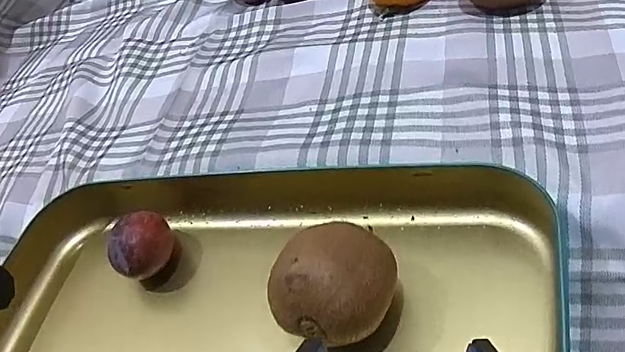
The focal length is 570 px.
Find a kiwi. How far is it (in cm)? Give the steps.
Location: (332, 284)
Endpoints: (274, 262), (393, 303)
Size in the image = √((393 − 274)² + (303 − 262)²) = 126 px
Real size ≈ 5.1 cm
Distance = focal length × real size ÷ size in the image = 570 × 5.1 ÷ 126 = 23.1 cm
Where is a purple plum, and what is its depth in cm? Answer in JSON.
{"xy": [140, 244], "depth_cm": 27.8}
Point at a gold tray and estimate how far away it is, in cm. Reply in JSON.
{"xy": [459, 202], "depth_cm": 27.1}
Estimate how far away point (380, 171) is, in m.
0.268
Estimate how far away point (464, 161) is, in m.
0.254
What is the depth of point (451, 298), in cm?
25.2
